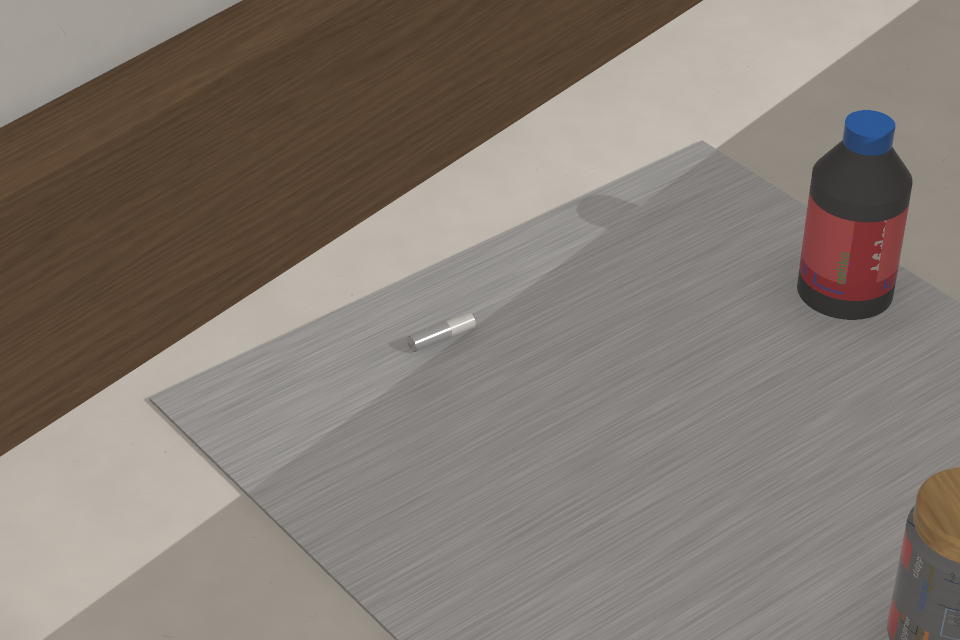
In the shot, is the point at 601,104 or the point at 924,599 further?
the point at 601,104

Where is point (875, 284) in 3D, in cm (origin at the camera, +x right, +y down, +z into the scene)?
(24.4, -2.2, 127.1)

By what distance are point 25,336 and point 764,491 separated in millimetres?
1461

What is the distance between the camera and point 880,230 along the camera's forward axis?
1245 millimetres

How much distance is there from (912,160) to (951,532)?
0.49m

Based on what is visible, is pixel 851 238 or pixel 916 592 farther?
pixel 851 238

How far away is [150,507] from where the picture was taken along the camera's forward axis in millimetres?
1151

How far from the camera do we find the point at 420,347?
125.2 centimetres

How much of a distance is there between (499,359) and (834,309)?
0.701ft

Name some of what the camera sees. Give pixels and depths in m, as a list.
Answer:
- battery (441, 332): 1.258 m

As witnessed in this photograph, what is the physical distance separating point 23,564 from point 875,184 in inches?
21.31

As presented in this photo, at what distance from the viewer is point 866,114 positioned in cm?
123.9

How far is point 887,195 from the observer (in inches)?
48.54

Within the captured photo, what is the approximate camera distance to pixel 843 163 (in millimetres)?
1236

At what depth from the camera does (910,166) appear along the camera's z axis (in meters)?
1.43

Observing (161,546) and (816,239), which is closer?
(161,546)

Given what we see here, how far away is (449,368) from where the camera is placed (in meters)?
1.25

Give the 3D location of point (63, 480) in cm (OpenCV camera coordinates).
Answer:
(-23.6, 9.1, 116.7)
